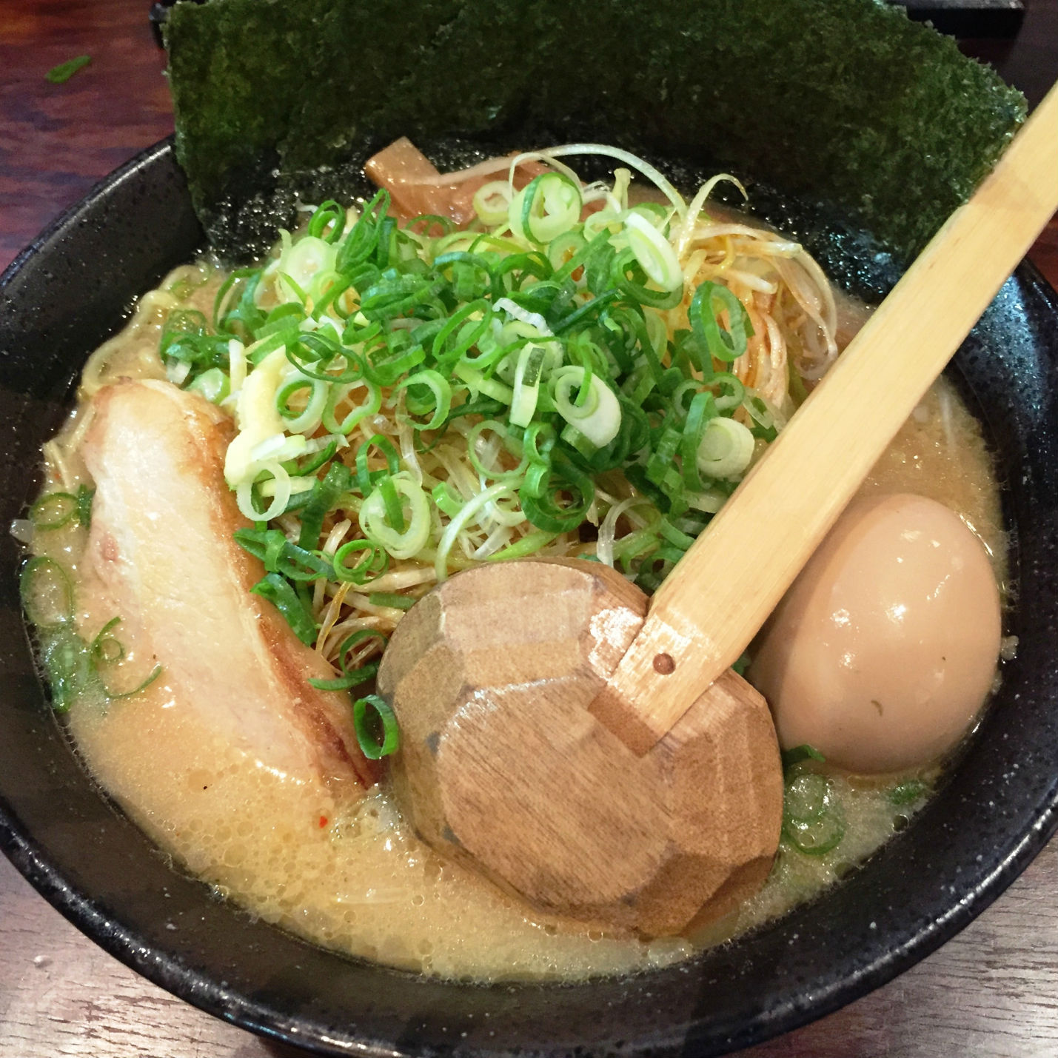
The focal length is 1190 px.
- distance camera to the sliced chashu pork near [205, 584]: 23 cm
- range to the marinated soft-boiled egg near [885, 637]: 22 cm
- depth to the point at [100, 618]: 25 cm
- the point at [489, 372] camera distance: 23 cm
- closer one (the point at [831, 577], the point at [663, 55]): the point at [831, 577]
- range the sliced chashu pork near [205, 584] to the marinated soft-boiled egg near [885, 637]: 13 cm
